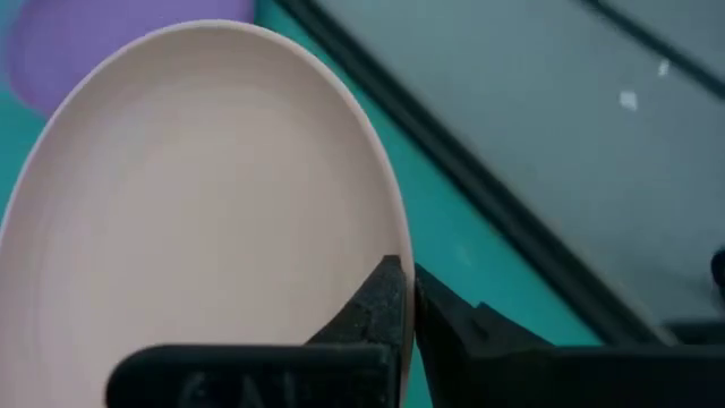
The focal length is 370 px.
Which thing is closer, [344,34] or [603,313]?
[603,313]

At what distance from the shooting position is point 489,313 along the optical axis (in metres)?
0.07

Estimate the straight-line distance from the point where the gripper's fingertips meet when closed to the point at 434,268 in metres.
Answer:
0.10

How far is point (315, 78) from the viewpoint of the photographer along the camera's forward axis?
0.12 meters

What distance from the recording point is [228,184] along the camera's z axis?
0.15 m

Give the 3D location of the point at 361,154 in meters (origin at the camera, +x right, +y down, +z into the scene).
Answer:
(-0.001, -0.017, 0.120)

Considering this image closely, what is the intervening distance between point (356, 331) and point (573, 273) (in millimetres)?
169

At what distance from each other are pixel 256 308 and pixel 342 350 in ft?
0.37

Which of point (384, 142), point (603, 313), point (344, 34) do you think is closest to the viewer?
point (603, 313)

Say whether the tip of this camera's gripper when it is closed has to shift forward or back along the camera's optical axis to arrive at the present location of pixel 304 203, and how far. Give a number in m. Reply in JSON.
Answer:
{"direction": "forward", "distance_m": 0.026}

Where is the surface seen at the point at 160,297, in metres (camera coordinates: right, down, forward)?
(-0.085, 0.038, 0.152)

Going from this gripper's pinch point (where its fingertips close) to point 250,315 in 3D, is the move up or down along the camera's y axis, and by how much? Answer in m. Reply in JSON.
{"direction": "down", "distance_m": 0.023}

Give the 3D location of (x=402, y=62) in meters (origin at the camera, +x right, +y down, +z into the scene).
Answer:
(0.025, -0.096, 0.247)

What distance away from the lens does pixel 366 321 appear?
67mm

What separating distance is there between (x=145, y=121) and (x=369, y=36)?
0.532ft

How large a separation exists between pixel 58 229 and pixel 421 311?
16.8 centimetres

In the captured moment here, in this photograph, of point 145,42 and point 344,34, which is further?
point 344,34

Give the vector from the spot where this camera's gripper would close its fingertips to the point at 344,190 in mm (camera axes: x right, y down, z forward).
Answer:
(-18, -24, 19)

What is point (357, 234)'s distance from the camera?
4.96 inches

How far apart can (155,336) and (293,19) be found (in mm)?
220

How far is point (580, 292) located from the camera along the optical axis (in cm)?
18.9

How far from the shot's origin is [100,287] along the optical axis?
0.16m

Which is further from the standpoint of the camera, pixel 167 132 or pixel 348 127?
pixel 167 132

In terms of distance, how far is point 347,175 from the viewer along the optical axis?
0.13m

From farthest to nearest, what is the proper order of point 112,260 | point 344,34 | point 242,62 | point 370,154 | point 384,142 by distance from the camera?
point 344,34 > point 384,142 > point 112,260 > point 242,62 > point 370,154

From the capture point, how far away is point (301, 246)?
0.442 ft

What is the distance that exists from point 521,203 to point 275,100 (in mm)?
141
